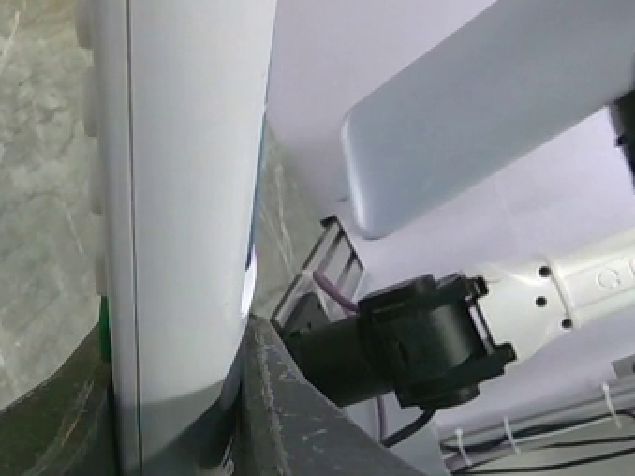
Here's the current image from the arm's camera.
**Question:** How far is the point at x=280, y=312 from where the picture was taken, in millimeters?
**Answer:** about 594 millimeters

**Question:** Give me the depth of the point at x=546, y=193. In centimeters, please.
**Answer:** about 78.5 centimeters

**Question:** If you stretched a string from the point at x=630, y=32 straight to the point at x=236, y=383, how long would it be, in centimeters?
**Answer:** about 7.4 centimeters

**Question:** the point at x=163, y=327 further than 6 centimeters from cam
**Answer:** yes

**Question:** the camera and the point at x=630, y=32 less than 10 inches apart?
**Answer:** yes

